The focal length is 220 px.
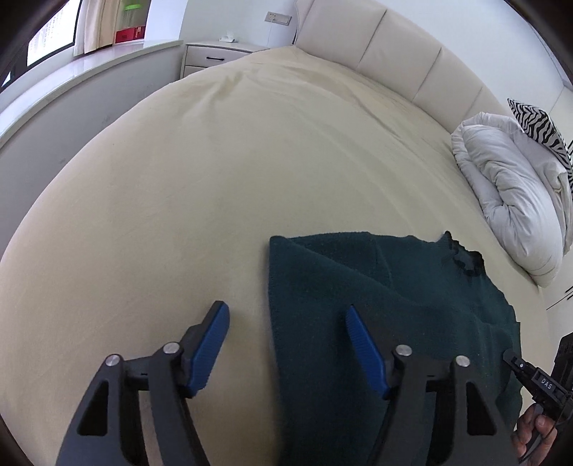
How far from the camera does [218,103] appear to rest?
0.227m

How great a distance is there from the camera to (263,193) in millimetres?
166

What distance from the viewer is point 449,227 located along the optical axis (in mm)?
272

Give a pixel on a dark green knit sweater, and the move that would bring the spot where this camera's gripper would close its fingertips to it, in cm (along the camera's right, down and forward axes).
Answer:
(393,287), offset (8.0, -0.5, 1.9)

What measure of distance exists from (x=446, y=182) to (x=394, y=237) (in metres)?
0.378

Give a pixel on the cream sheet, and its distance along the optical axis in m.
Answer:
(215, 179), 0.157 m

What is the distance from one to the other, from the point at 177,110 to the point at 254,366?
26.6cm

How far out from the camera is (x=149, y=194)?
13.2 cm

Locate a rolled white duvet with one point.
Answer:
(511, 186)

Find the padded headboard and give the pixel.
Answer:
[393, 47]

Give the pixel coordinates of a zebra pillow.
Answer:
(537, 122)

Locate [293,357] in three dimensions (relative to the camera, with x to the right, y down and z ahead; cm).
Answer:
(0.4, 5.7, 10.5)

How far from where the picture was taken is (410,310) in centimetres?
14.0

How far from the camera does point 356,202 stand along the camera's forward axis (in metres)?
0.202

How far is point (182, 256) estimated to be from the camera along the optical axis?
0.391 feet

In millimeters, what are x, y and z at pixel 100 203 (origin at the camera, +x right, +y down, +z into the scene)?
(-135, -32, 114)

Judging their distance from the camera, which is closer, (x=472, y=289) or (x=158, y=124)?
(x=158, y=124)

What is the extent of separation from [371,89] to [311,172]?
943 millimetres

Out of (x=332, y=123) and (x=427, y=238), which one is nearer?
(x=427, y=238)

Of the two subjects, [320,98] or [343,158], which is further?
[320,98]

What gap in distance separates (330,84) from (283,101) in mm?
314

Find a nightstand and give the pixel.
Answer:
(215, 59)

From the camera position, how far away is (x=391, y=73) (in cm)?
92.7
